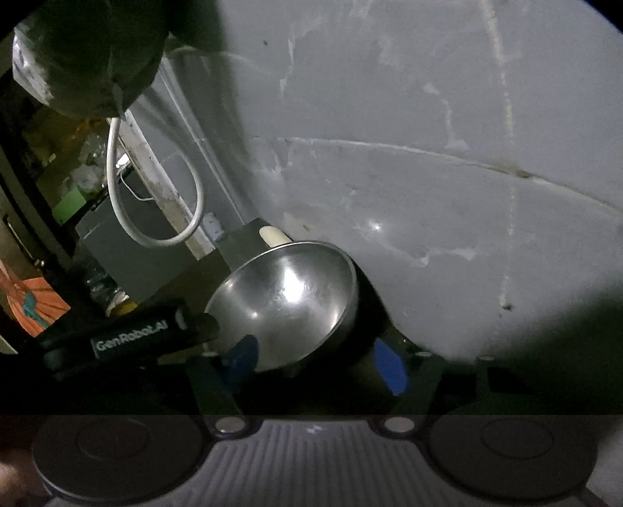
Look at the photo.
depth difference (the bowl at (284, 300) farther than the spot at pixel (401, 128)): 129 mm.
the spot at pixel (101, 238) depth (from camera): 793 mm.
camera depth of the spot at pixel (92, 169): 1244 mm.
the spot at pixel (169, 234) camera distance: 919 mm.
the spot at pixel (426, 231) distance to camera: 106 mm.
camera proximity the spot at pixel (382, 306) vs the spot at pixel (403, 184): The spot at pixel (403, 184).
